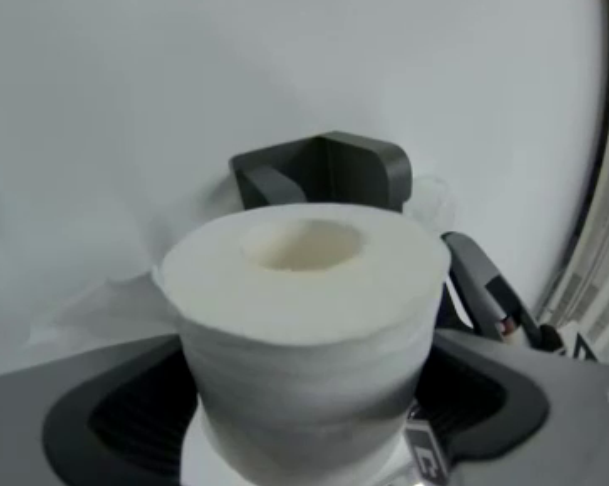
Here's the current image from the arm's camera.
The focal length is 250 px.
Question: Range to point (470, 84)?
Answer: 0.231 m

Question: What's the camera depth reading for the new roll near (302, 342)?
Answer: 0.052 m

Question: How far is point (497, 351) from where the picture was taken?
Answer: 0.066 m

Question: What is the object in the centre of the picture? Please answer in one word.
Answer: Roll

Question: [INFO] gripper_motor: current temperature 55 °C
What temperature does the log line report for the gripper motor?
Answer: The log line reports a gripper motor temperature of 55 °C.

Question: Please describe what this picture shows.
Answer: A white paper roll is positioned between the dark jaws of a gripper, with a dark grey fixture and a pale surface behind it.

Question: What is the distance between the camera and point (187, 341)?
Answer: 0.066 m

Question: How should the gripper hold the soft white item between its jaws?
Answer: It should apply gentle, even pressure on both sides so that the item is not crushed.

